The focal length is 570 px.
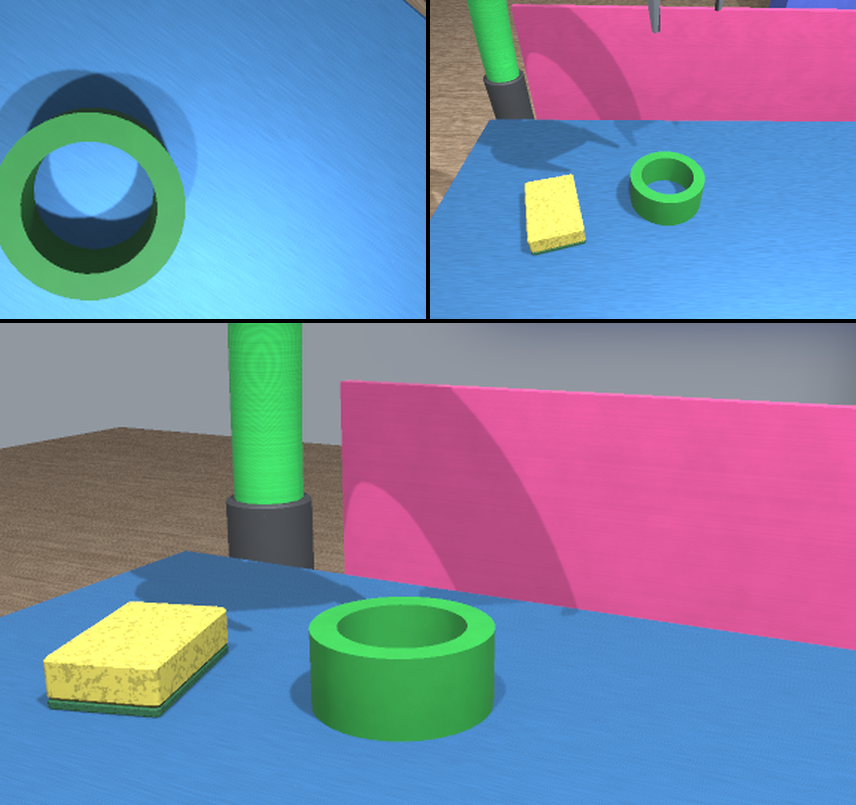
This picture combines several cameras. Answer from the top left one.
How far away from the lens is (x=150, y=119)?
0.358 metres

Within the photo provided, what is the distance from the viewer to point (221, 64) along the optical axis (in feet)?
1.179

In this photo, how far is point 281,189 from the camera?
14.85 inches

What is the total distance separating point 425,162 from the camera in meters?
0.389
